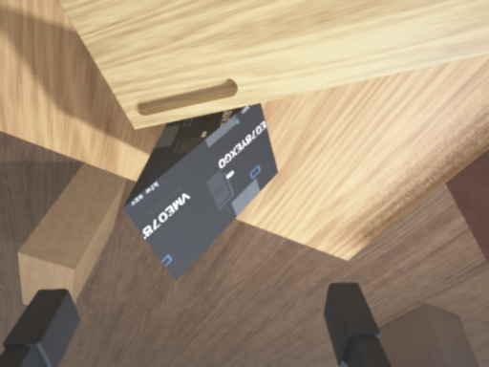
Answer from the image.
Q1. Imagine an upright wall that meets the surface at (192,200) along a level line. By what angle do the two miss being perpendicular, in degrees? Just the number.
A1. 56

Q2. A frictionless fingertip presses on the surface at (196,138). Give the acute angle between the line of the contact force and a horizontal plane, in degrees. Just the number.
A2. 0

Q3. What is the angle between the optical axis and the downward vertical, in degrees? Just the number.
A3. 43

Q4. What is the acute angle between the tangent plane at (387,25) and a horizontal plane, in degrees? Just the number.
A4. 0

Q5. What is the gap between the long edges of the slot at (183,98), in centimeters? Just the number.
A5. 1

